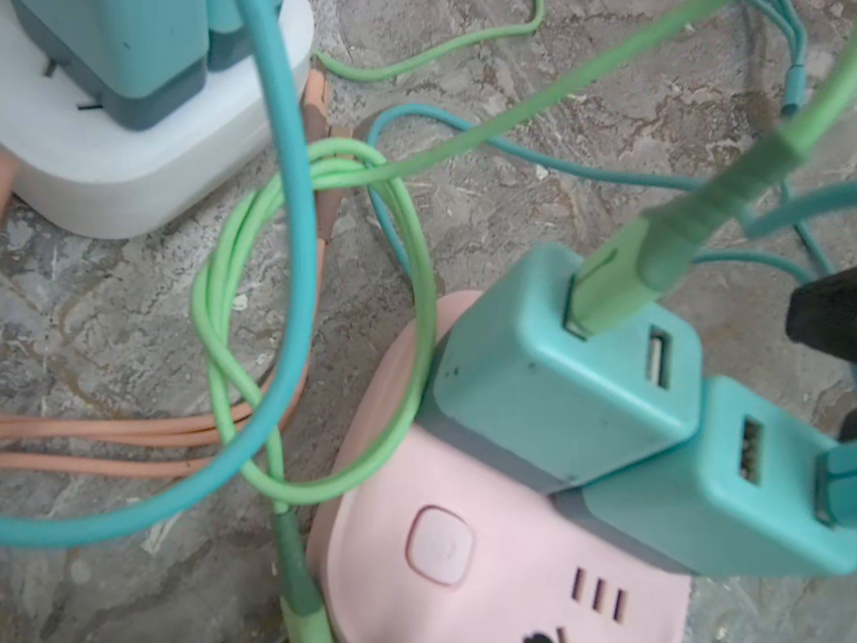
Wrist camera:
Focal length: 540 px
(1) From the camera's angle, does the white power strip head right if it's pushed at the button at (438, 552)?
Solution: yes
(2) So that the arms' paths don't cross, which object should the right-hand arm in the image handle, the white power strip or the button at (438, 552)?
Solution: the button
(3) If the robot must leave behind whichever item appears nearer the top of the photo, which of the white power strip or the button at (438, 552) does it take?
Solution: the button
